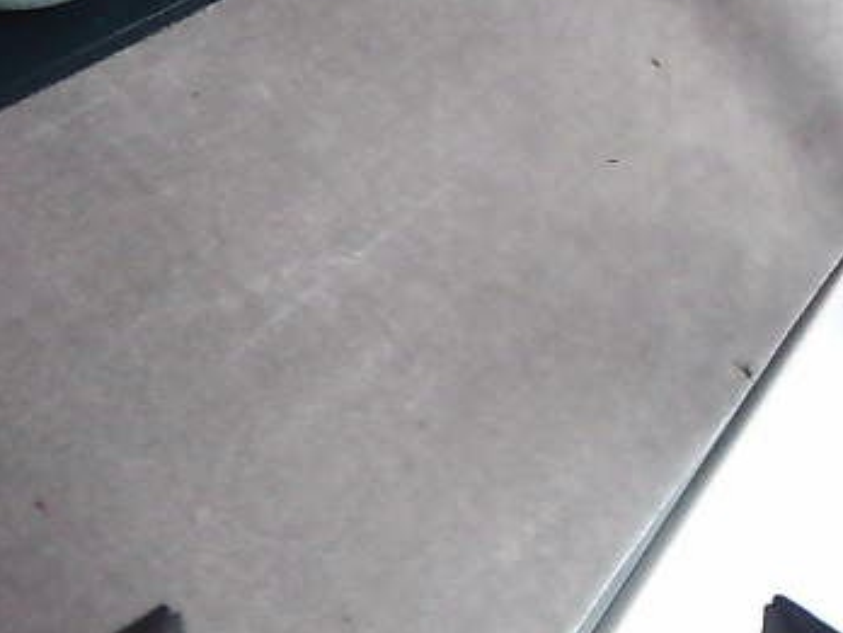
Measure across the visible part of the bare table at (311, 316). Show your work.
Actual span ≈ 25.9 cm
Edge pixels: (15, 106), (631, 544)
Span in pixels = √((631 − 15)² + (544 − 106)²) = 756 px
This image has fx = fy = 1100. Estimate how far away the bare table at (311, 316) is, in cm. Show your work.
Depth = focal length × actual span / span in pixels = 1100 × 25.9 / 756 = 37.7 cm
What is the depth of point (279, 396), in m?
0.36
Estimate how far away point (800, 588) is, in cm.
42.5
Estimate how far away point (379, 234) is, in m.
0.41
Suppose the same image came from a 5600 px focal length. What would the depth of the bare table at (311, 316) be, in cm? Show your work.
Depth = focal length × actual span / span in pixels = 5600 × 25.9 / 756 = 191.9 cm
